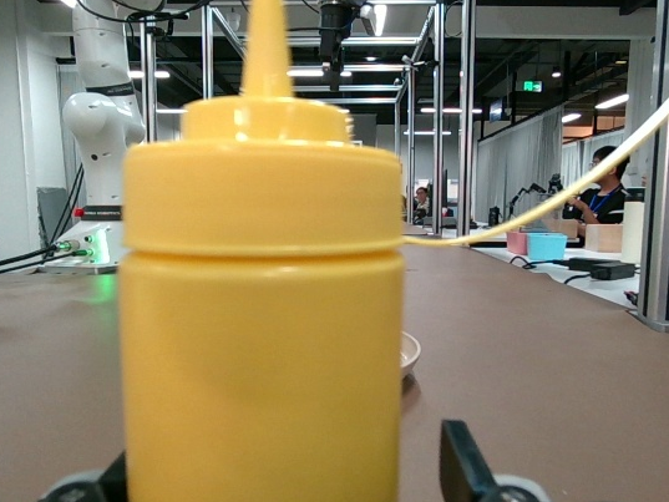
**Which one is closer up, the point at x=320, y=373 or the point at x=80, y=269?**
the point at x=320, y=373

**distance camera the point at x=86, y=116
A rough figure will do. Don't use digits.**
one hundred three centimetres

**Of the two, the point at x=659, y=137 and the point at x=236, y=432, which one is farther back?**
the point at x=659, y=137

**Is the point at x=56, y=437 at a shallower depth than the point at x=232, y=348? Return a boolean.**
false

